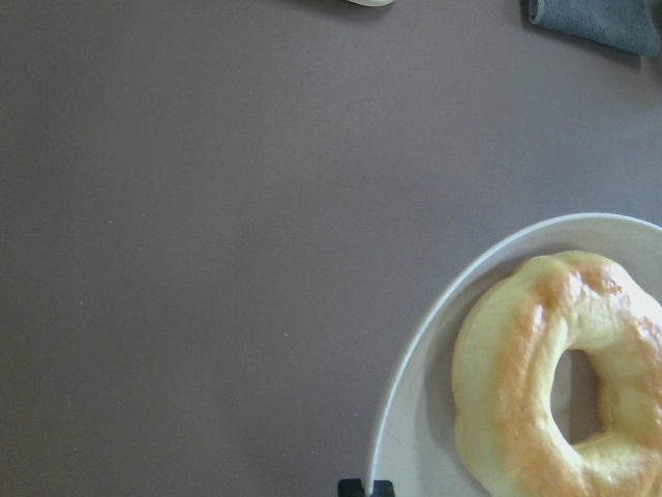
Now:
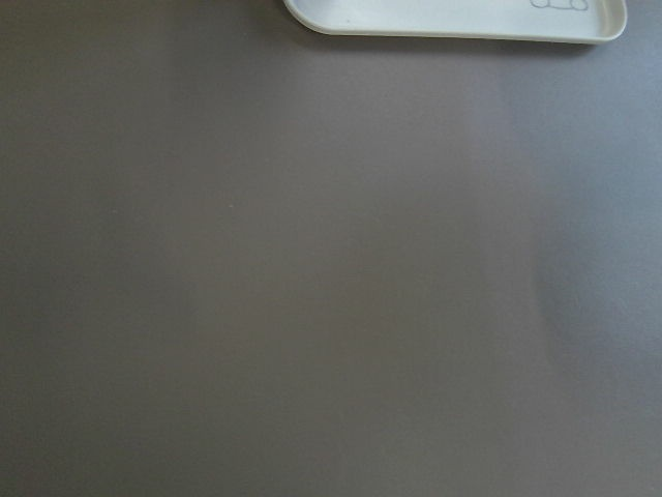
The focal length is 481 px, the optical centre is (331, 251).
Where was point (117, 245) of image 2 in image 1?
out of view
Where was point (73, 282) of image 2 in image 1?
out of view
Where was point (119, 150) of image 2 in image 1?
out of view
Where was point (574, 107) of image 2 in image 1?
[379, 98]
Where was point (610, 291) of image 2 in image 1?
[362, 339]
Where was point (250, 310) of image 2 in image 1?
out of view
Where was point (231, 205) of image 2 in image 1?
out of view
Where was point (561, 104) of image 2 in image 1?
[360, 90]
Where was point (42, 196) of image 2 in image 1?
out of view
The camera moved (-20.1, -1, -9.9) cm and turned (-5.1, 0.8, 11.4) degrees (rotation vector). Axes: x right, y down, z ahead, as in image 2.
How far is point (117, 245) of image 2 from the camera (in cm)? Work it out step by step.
Same point in image 1: out of view, so can't triangulate
Estimated depth ≈ 27.9 cm
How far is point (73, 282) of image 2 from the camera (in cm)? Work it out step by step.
Same point in image 1: out of view, so can't triangulate
Estimated depth ≈ 26.9 cm
